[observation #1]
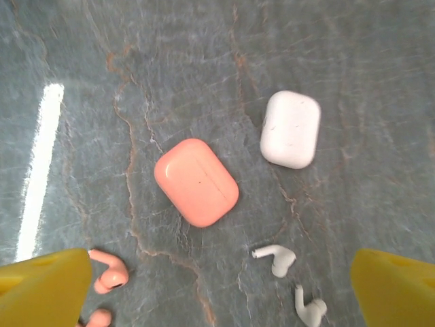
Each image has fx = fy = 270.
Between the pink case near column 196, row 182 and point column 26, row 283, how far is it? 12.2 centimeters
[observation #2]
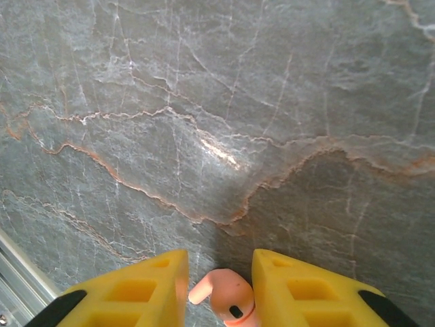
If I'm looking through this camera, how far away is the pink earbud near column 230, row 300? 8.8 centimeters
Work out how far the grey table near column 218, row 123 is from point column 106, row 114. 5.3 centimeters
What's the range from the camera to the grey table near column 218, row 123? 8.7 centimeters
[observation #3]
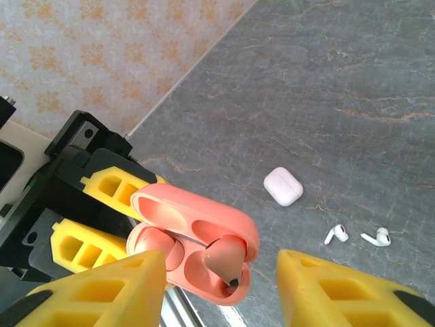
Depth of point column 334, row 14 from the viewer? 52.7 centimeters
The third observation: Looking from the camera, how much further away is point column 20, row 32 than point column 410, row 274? 18.9 centimeters
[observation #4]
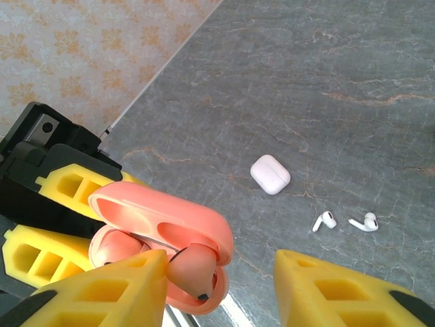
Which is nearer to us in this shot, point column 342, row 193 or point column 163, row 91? point column 342, row 193
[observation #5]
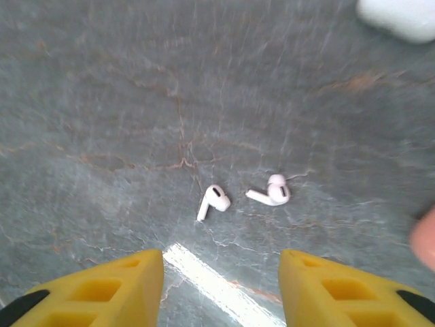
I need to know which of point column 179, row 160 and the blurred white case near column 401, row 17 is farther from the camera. point column 179, row 160
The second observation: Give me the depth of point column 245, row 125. 8.2 centimeters
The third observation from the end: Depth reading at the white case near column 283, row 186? 40.0 centimeters
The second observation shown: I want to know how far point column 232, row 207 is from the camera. 9.2 centimeters
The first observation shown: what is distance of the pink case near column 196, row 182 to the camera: 18.3 centimeters
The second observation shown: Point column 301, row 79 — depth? 7.2 centimeters
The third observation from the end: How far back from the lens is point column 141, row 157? 60.7 centimeters
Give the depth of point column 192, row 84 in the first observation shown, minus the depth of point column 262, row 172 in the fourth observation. -18.9 centimeters
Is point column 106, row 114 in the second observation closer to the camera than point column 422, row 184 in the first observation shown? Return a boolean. true
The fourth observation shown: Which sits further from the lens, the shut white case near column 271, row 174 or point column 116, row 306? the shut white case near column 271, row 174
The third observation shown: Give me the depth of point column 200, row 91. 61.1 centimeters
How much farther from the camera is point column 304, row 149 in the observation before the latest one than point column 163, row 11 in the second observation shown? 31.8 centimeters
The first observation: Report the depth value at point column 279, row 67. 22.9 centimeters
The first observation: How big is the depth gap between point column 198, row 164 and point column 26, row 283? 11.7 centimeters
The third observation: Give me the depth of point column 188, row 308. 40.9 centimeters
